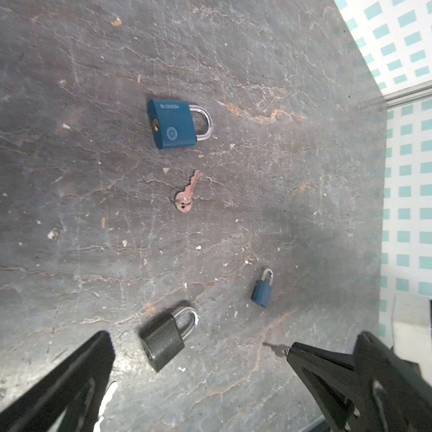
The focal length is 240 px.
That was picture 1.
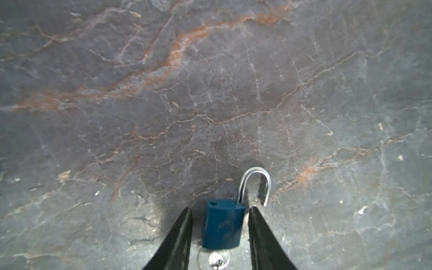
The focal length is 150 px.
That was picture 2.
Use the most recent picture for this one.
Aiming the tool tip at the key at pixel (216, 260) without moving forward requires 1 millimetre left and 32 millimetres down.
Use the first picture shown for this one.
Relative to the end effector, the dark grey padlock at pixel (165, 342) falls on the left.
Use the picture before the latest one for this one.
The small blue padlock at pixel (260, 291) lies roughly 200 millimetres from the fingertips.
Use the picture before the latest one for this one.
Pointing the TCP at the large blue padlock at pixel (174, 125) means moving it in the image up.
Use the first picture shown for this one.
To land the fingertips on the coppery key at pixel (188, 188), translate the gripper 38 millimetres left, 1 millimetre up and 153 millimetres forward.
